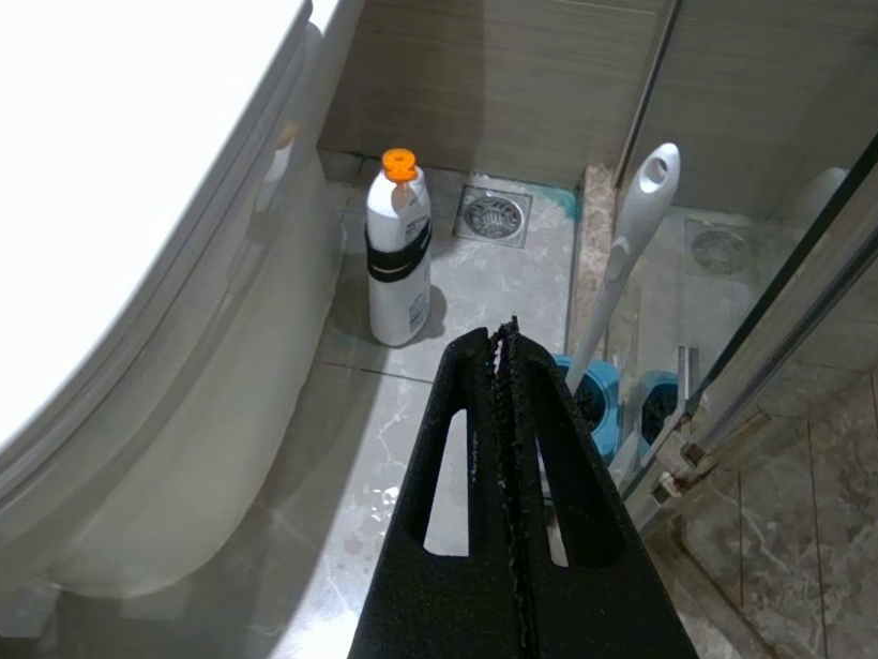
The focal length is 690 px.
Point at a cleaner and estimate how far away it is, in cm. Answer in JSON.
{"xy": [396, 199], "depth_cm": 64.6}
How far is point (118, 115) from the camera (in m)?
0.409
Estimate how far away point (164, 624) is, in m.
0.686
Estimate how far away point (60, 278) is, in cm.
35.7
